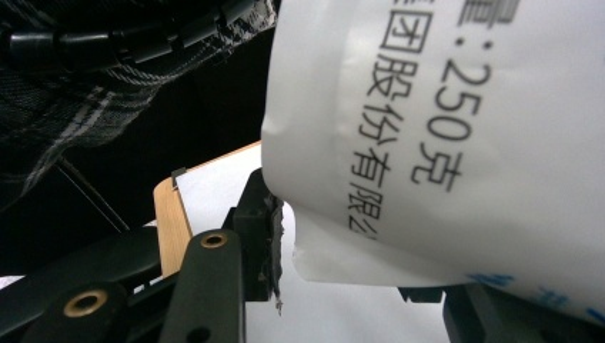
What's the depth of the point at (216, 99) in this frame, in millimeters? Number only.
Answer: 1118
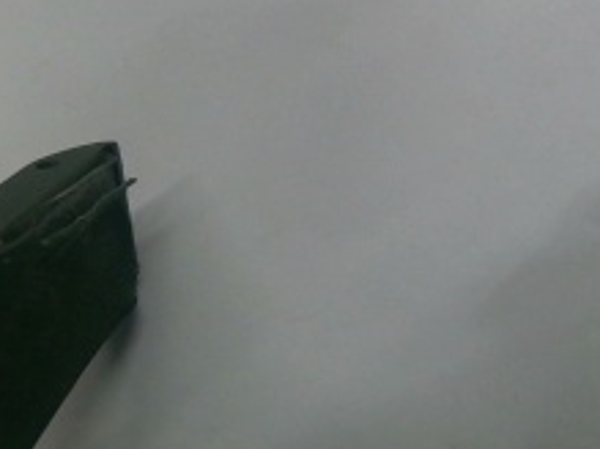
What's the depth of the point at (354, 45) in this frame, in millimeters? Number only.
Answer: 113
